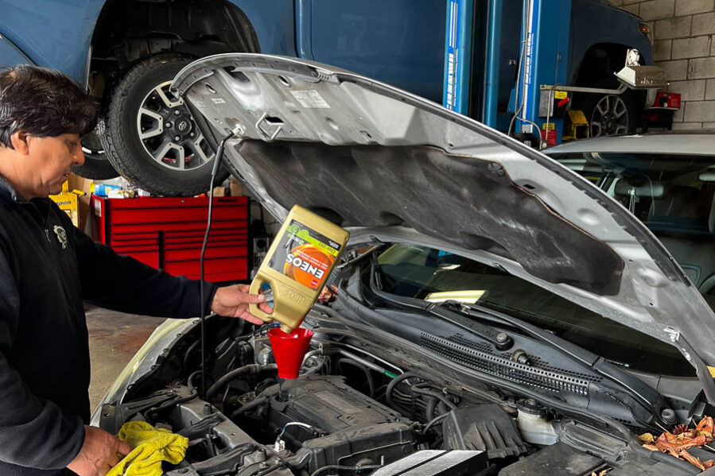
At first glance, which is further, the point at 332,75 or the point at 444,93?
the point at 444,93

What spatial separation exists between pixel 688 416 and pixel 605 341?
0.32m

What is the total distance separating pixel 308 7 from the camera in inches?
139

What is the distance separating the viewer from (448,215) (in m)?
1.57

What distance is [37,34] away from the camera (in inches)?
118

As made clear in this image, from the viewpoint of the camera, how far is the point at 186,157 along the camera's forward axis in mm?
3848

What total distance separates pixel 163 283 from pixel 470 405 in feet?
3.11

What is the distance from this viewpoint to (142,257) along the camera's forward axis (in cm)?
573

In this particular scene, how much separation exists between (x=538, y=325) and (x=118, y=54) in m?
2.99

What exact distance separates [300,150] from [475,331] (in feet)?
2.49

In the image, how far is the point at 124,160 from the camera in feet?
11.6

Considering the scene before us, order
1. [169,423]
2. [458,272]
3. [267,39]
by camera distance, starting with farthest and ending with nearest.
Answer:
[267,39] > [458,272] > [169,423]

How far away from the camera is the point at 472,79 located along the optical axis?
4.39 m

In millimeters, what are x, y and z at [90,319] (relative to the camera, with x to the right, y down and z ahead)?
(-2436, 739, 5539)

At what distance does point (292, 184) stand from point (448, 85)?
246 centimetres

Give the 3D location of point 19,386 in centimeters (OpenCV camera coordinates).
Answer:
(-65, 28, 116)

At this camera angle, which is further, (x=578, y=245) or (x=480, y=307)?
(x=480, y=307)

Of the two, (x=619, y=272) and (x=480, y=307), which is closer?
(x=619, y=272)

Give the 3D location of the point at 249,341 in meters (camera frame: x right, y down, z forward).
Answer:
(-0.39, 0.37, 2.19)

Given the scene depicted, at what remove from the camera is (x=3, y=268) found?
3.97ft

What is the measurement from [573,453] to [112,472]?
102 cm

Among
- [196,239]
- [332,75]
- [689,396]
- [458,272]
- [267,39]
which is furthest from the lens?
[196,239]

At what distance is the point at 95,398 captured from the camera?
12.2ft
